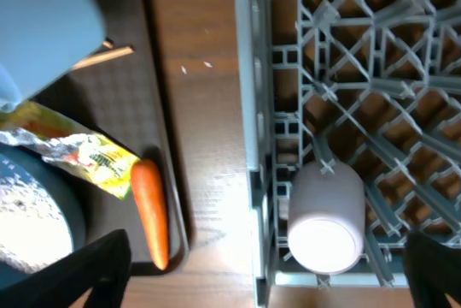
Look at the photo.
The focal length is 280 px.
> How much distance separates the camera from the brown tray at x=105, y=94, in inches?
About 11.5 inches from the camera.
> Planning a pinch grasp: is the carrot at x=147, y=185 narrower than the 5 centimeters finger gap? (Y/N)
Y.
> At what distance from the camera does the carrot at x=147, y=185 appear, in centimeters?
Close to 29.1 centimeters.
